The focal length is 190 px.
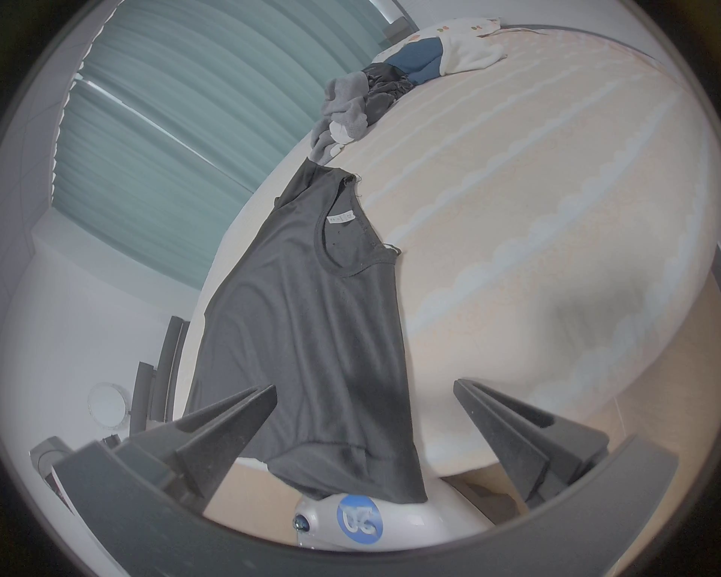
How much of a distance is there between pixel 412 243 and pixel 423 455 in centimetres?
14.6

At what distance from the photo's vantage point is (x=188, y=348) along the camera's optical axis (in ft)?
2.228

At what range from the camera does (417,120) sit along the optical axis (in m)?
0.237

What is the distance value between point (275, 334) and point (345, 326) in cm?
11.5

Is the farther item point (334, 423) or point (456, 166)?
point (456, 166)

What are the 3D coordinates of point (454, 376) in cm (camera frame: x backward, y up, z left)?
(-9.3, -4.7, -5.1)

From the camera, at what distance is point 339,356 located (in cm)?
14.0

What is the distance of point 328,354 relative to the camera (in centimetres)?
14.9

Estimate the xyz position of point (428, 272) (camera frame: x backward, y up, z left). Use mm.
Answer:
(-130, 11, -47)

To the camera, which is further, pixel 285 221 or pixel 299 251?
pixel 285 221

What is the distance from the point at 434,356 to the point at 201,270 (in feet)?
8.877

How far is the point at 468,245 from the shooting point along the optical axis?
0.118 metres

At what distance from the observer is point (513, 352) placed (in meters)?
0.079

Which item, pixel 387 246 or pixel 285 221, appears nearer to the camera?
pixel 387 246

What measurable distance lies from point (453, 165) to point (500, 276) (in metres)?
0.127

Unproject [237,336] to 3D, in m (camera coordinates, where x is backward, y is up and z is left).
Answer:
(-0.294, -0.081, 0.210)

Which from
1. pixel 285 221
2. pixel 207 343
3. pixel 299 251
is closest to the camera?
pixel 299 251

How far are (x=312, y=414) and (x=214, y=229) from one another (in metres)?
2.169

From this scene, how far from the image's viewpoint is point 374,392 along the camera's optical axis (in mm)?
114

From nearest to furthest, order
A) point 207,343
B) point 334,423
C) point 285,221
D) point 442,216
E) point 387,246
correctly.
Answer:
point 334,423 < point 442,216 < point 387,246 < point 285,221 < point 207,343

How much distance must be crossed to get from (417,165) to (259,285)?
295 millimetres

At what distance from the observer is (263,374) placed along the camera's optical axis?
0.199 metres

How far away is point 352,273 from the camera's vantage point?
0.556 feet
